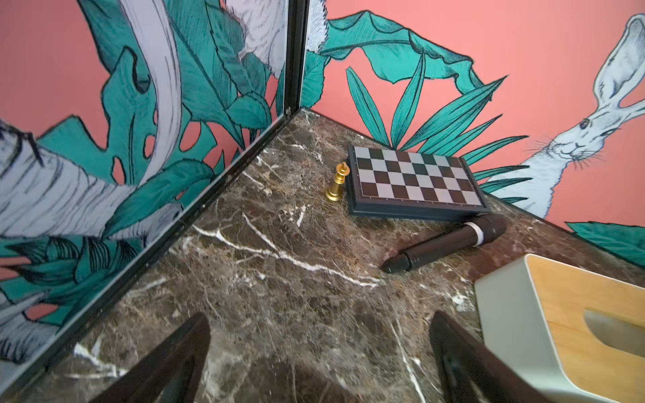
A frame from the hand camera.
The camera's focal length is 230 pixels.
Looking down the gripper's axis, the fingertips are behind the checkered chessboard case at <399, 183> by 0.30 m.
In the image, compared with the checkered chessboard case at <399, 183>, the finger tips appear lower.
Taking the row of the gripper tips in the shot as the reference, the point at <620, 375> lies below it.
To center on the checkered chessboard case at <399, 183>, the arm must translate right.
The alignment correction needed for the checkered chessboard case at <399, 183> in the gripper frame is 0.15 m right and 0.07 m down.
